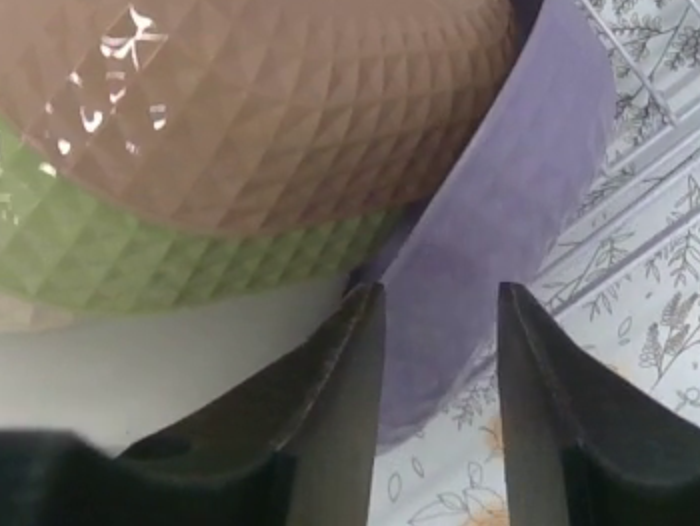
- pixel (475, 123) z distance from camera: 18.5 centimeters
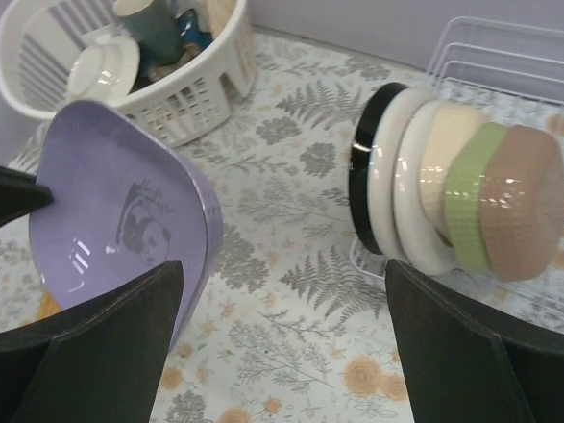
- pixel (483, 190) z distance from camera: 33.2 centimeters
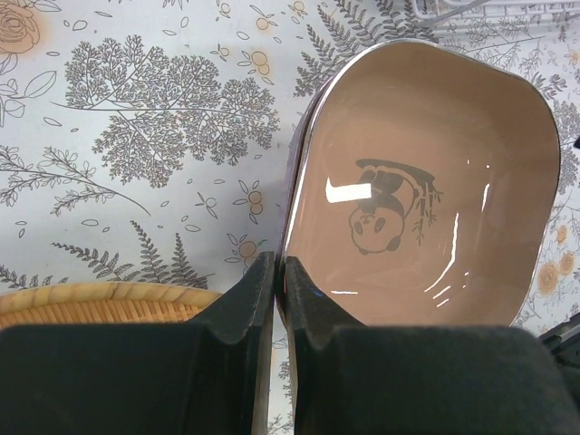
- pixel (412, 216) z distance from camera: 19.3 centimeters
